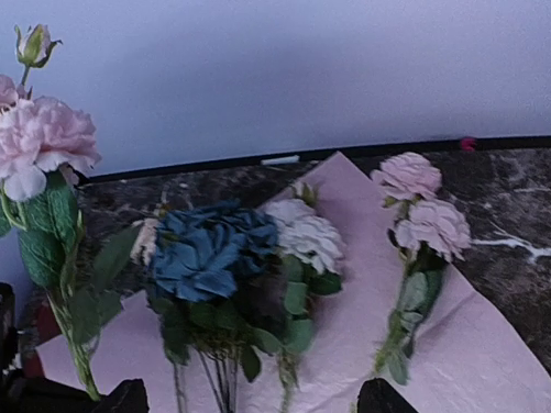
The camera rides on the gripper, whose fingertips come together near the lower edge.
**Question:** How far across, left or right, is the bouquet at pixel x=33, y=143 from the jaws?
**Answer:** Roughly 12.0 cm left.

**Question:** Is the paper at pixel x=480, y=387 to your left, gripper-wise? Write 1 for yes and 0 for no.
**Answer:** 0

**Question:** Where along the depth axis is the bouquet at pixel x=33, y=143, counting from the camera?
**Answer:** It's roughly 18.0 cm from the lens.

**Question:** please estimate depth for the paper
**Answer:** Its depth is about 27.8 cm.

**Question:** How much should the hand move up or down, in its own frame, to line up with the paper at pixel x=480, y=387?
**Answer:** Go 18.1 cm down.

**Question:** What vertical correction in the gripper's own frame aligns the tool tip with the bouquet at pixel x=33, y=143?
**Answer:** It's 4.2 cm up in the gripper's frame.

